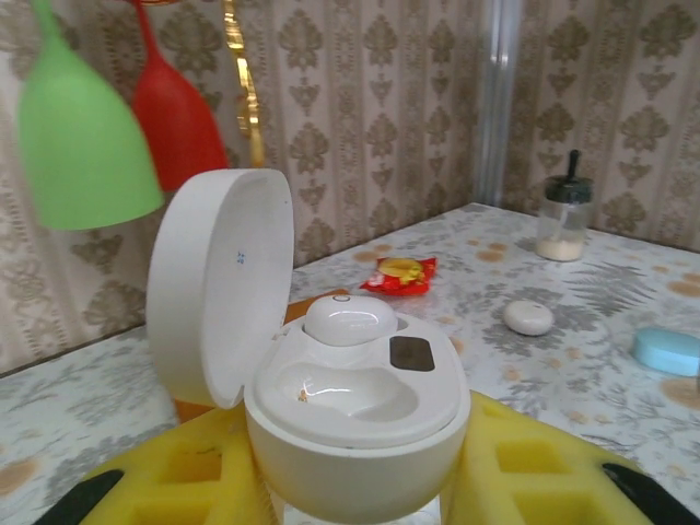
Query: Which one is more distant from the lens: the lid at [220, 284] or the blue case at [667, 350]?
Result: the blue case
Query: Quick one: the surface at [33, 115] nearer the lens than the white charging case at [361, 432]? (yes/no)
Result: no
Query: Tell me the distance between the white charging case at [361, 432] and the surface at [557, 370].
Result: approx. 388 mm
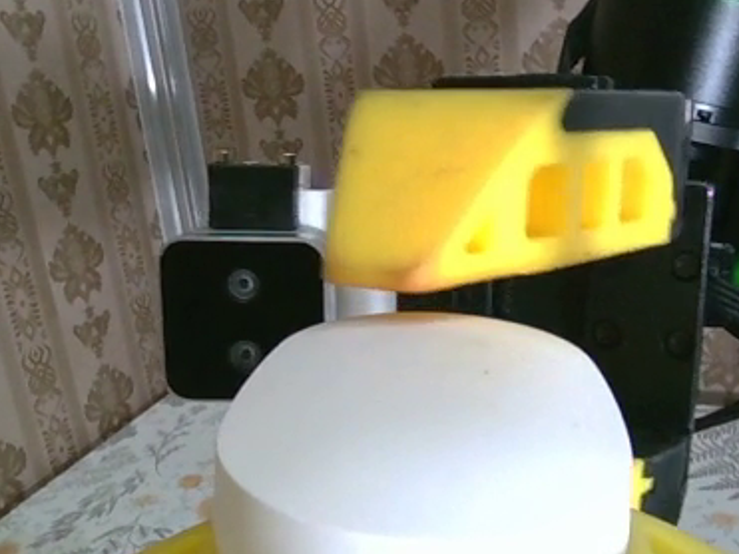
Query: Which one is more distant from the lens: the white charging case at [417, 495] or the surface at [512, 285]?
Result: the surface at [512, 285]
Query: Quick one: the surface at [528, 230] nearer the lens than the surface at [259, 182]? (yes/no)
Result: yes
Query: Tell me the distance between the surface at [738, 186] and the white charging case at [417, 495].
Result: approx. 211 mm
